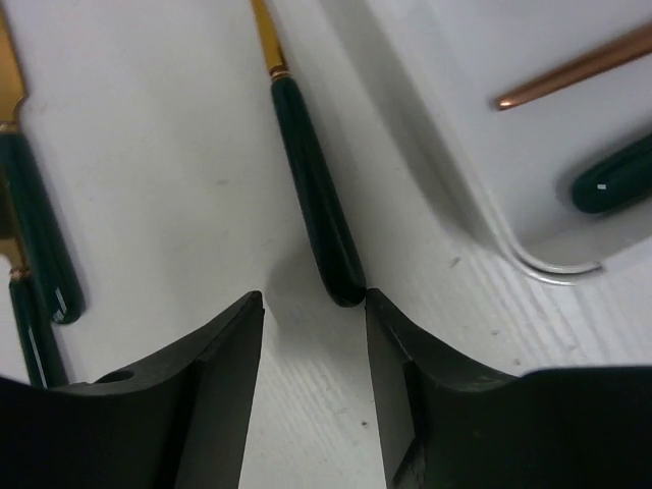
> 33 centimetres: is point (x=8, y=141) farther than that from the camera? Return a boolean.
false
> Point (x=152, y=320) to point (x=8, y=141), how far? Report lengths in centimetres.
9.3 centimetres
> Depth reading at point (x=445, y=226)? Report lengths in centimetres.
14.2 centimetres
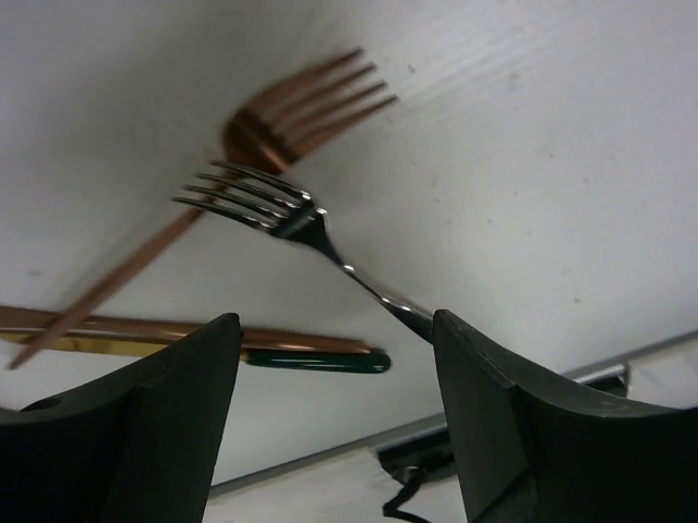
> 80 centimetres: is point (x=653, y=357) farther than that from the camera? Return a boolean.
false
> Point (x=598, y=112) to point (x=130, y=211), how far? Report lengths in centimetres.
18.1 centimetres
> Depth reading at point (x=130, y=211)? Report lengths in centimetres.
16.0 centimetres
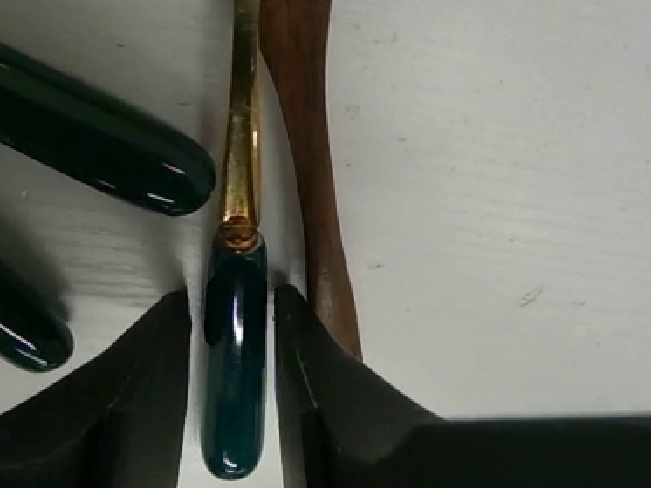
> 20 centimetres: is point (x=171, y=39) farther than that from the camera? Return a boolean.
false
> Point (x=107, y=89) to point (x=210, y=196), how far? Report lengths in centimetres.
2.6 centimetres
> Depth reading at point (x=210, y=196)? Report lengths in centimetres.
12.1 centimetres
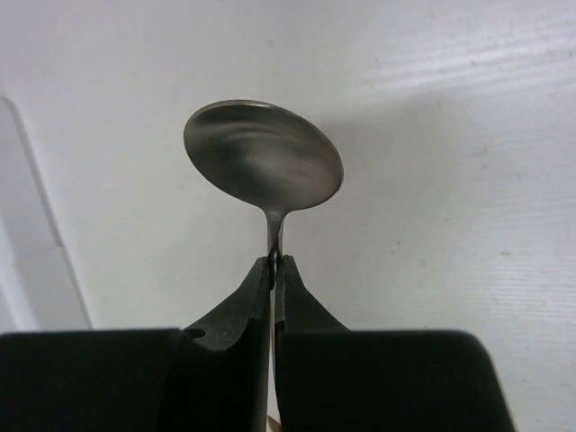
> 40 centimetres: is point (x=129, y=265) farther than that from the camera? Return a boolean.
false
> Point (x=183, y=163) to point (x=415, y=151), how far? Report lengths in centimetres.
15.4 centimetres
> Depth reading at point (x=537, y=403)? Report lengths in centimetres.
21.5 centimetres
